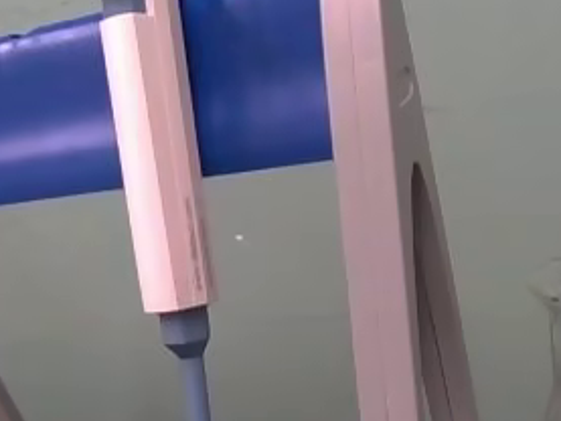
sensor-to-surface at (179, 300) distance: 273mm
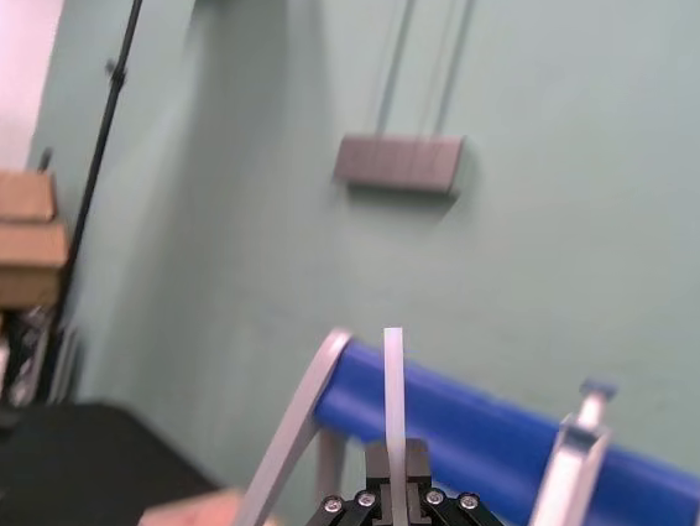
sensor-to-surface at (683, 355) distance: 559mm
